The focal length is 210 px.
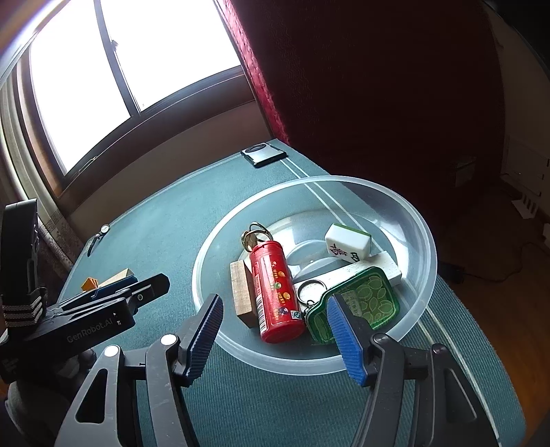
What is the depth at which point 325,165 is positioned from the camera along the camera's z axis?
0.55 m

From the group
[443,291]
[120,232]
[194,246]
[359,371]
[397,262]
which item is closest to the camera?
[359,371]

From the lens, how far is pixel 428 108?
495 mm

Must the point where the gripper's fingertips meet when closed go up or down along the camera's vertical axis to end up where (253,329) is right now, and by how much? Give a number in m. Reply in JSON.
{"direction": "down", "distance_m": 0.038}

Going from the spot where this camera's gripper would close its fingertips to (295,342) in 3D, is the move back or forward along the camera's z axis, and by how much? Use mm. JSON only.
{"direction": "forward", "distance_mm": 23}

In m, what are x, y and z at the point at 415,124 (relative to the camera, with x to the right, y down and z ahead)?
(0.473, -0.401, 0.524)

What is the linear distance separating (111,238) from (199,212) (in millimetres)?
325

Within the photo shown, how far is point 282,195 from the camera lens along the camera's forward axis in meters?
0.27

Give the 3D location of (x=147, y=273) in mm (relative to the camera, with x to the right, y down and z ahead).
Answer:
(-194, 46, 275)

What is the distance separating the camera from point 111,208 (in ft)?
2.27

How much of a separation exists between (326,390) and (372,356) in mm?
80

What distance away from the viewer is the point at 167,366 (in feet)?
0.19

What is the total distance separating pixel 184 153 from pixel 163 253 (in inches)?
20.55

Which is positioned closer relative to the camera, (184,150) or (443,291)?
(443,291)

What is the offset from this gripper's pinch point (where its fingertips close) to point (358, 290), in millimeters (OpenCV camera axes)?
(55, -4, 7)

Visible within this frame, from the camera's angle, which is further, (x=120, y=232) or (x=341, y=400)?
(x=120, y=232)

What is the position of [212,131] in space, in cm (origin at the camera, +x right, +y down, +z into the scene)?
(-22.6, -38.7, 64.7)

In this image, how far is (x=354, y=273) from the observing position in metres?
0.17

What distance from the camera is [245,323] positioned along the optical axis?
16.4cm

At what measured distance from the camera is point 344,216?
9.61 inches

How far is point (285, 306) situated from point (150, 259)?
0.26 m

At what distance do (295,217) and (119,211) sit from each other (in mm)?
818

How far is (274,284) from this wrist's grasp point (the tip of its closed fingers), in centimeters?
3.6

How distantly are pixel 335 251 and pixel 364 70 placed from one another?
1.830 feet

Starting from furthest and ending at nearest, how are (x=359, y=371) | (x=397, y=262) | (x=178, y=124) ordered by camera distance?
(x=178, y=124)
(x=397, y=262)
(x=359, y=371)

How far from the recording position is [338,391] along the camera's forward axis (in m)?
0.12

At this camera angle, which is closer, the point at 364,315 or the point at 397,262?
the point at 364,315
